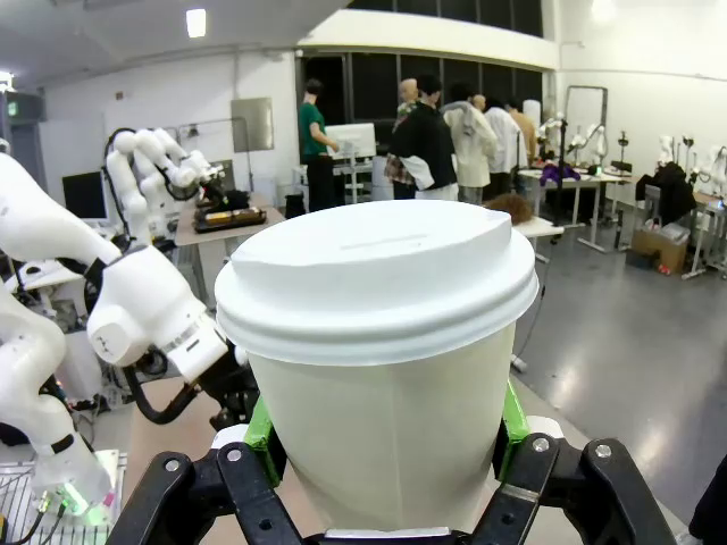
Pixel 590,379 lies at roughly 7.1 ft from the camera.
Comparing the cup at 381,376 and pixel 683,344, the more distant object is pixel 683,344.
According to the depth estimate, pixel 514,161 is 13.3 ft from the camera.
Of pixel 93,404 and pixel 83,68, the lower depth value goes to pixel 93,404.
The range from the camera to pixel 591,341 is 8.4 ft.
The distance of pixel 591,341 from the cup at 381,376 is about 9.7 ft.
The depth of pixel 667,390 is 6.4 ft.
